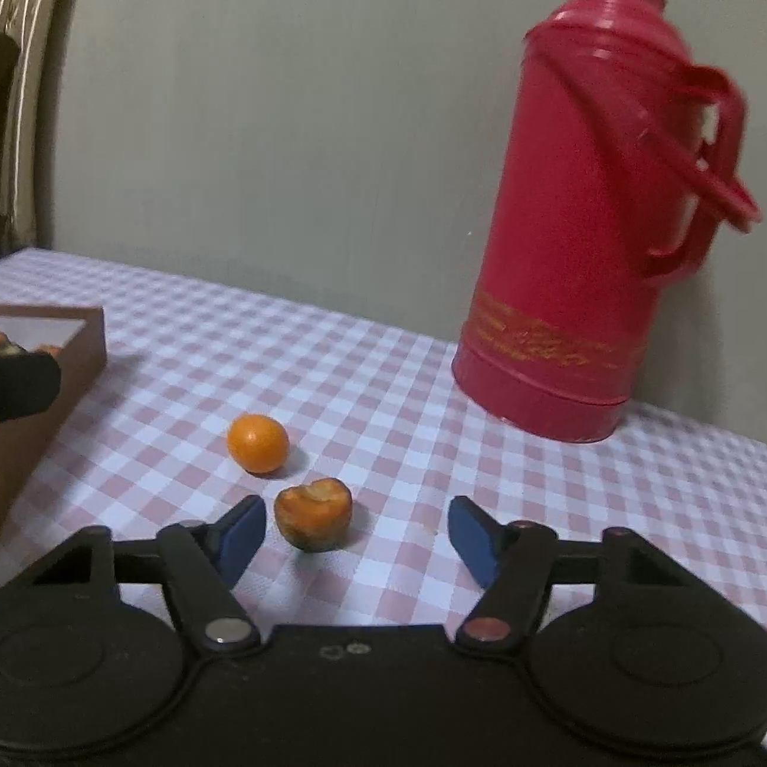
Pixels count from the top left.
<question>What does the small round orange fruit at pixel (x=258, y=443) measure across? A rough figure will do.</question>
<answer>0.03 meters</answer>
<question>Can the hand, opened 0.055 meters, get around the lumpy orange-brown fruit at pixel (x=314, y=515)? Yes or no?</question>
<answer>yes</answer>
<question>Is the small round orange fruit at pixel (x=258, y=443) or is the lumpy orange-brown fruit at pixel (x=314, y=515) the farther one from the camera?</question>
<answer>the small round orange fruit</answer>
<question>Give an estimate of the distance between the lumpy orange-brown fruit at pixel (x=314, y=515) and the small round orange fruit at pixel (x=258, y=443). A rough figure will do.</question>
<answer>0.05 meters</answer>
